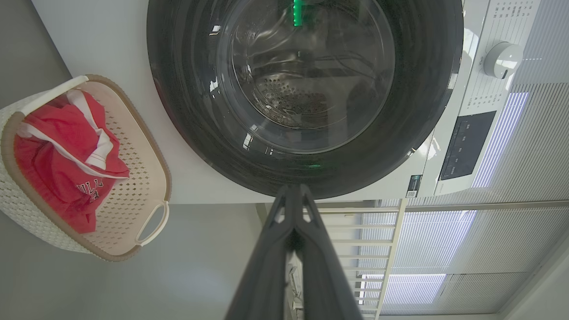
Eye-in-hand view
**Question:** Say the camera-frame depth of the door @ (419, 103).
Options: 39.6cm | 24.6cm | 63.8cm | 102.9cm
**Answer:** 39.6cm

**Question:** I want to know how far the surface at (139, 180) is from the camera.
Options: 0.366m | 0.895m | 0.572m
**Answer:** 0.572m

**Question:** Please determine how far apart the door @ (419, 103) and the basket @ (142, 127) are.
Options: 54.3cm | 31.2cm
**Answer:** 54.3cm

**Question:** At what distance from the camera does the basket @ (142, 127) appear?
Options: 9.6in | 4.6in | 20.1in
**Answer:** 20.1in

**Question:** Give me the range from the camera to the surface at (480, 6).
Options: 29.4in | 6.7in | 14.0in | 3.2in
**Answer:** 14.0in

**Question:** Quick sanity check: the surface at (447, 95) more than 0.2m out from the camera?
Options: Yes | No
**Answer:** Yes

